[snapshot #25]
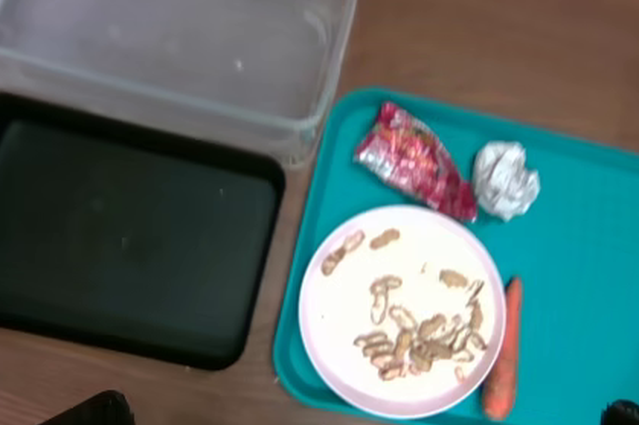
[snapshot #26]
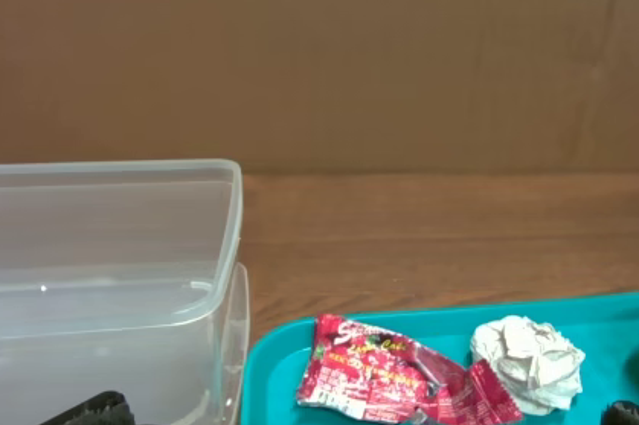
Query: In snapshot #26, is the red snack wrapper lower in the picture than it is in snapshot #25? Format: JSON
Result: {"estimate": "yes"}
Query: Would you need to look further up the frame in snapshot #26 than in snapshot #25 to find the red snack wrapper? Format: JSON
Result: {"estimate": "no"}
